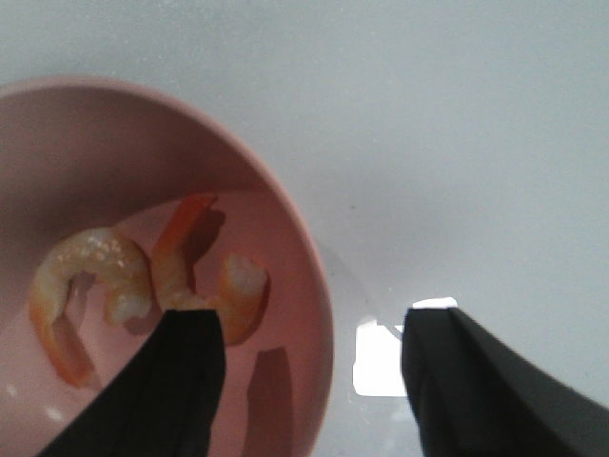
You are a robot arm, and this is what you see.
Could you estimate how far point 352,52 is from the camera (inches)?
7.0 in.
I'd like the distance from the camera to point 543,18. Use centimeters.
17.6 cm.
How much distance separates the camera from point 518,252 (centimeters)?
18.1 cm.
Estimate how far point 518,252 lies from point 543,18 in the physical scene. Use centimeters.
8.8 cm.
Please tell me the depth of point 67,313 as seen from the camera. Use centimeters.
17.5 cm.
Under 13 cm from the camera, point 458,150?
Nope.
